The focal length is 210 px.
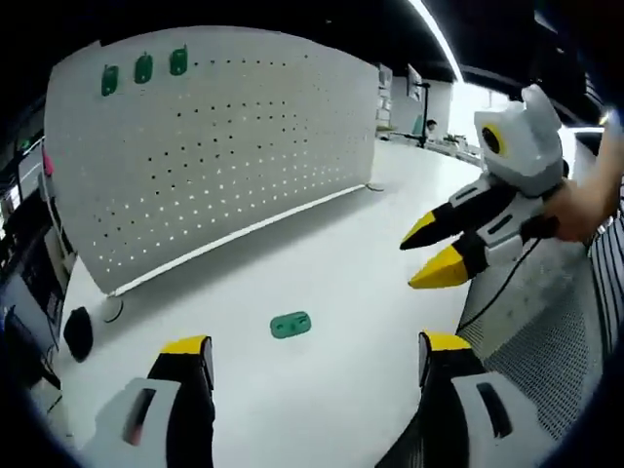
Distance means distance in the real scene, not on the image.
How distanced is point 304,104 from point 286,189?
174 millimetres

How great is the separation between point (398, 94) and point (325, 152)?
5095mm

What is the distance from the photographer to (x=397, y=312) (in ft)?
0.753

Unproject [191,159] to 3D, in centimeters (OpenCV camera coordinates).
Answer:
(-17.7, -11.7, 24.5)

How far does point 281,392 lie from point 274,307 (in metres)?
0.106

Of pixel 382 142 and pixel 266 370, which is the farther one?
pixel 382 142

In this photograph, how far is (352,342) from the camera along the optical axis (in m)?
0.199

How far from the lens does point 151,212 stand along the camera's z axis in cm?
23.0

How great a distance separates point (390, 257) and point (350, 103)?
0.364 meters

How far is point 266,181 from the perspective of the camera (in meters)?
0.358

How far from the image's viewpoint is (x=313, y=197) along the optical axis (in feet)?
1.516

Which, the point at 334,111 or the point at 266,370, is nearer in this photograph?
the point at 266,370

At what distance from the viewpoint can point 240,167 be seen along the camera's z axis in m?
0.308

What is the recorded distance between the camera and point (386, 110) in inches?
145.88

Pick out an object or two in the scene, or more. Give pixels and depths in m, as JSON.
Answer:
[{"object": "white perforated mounting plate", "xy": [214, 146], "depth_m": 0.262}]

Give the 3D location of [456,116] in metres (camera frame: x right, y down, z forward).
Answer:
(3.481, -3.016, 3.433)

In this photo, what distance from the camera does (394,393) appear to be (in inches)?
5.76

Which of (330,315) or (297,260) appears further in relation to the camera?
(297,260)
